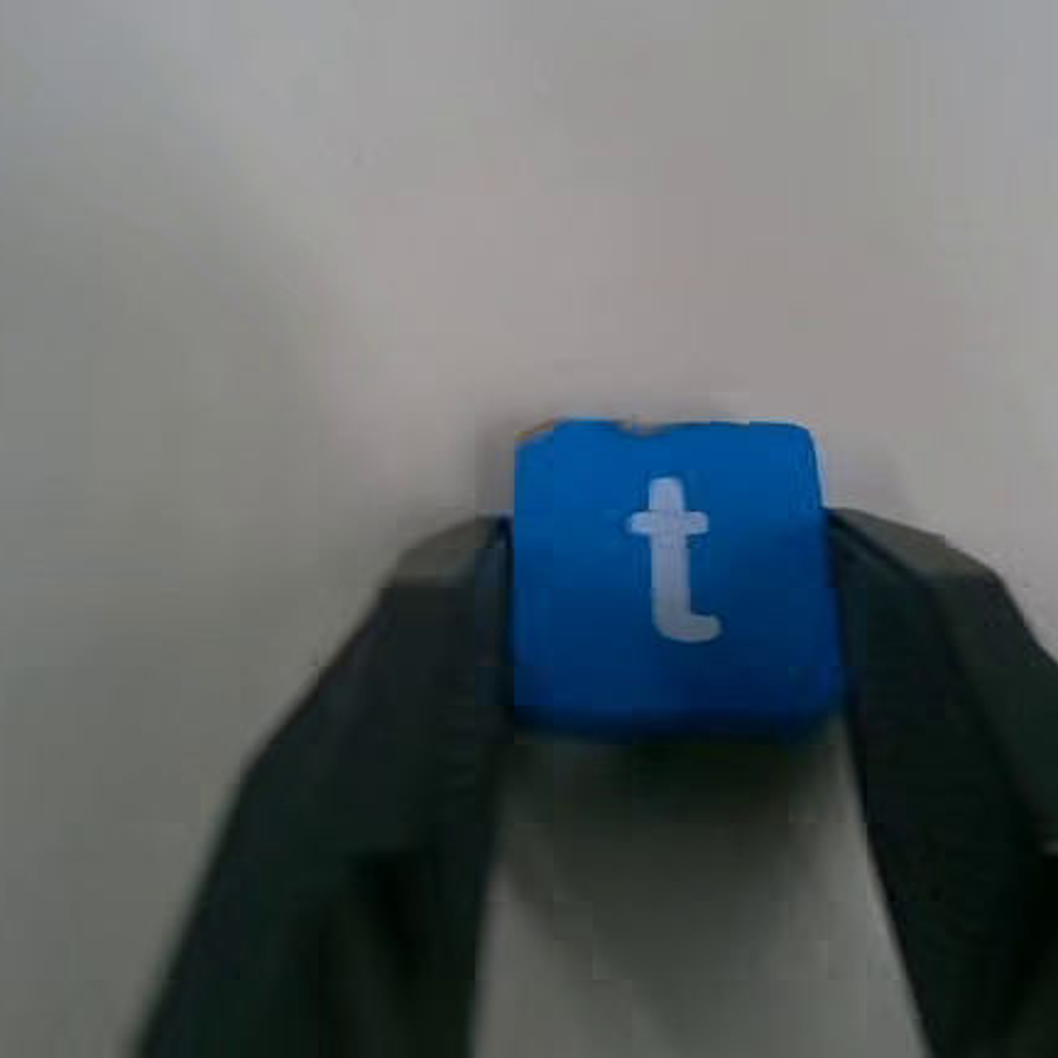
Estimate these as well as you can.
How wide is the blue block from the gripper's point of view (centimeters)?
3.0 centimeters.
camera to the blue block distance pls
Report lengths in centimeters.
9.2 centimeters.
